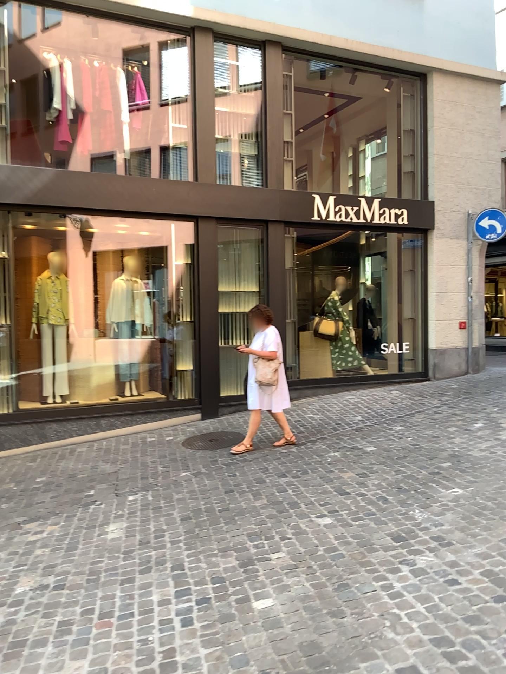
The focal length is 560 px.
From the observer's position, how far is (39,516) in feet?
15.0

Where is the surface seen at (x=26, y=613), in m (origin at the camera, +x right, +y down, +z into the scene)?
(-1.22, 1.49, 3.01)

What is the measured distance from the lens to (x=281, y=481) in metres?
4.75

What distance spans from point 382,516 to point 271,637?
4.87ft

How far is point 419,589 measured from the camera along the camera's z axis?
2.77 m

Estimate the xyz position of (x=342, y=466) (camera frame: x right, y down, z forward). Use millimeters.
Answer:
(788, 1166, 4996)

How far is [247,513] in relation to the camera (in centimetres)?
414

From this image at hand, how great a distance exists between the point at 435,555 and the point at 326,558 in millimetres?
603

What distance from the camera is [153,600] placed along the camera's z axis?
9.79 ft

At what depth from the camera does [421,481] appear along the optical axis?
14.2 feet

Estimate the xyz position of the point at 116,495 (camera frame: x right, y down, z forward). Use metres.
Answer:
(-1.21, 1.40, 4.91)

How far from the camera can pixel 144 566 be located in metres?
3.43

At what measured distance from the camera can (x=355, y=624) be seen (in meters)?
2.55

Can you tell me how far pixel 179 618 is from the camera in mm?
2762
